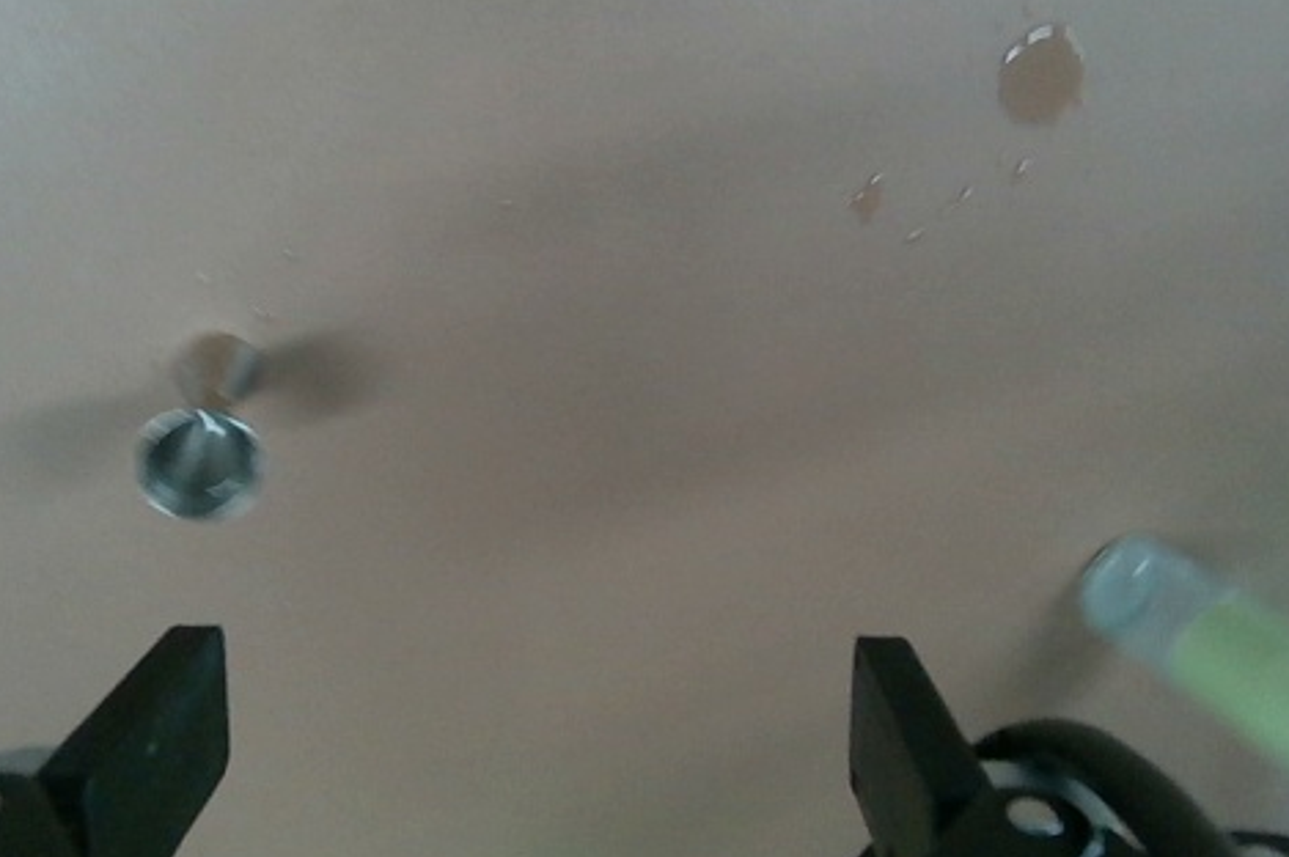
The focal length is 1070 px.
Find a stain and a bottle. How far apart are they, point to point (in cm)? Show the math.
Stain: pixel (1043, 75), depth ≈ 63.3 cm
Bottle: pixel (1238, 657), depth ≈ 63.4 cm
Offset across the image ≈ 36.9 cm
Depth offset = 63.4 - 63.3 = 0.1 cm
Distance = sqrt(offset across the image^2 + depth offset^2) = sqrt(36.9^2 + 0.1^2) = 36.9 cm
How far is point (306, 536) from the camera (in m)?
0.570
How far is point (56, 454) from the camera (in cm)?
52.1
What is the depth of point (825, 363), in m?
0.640
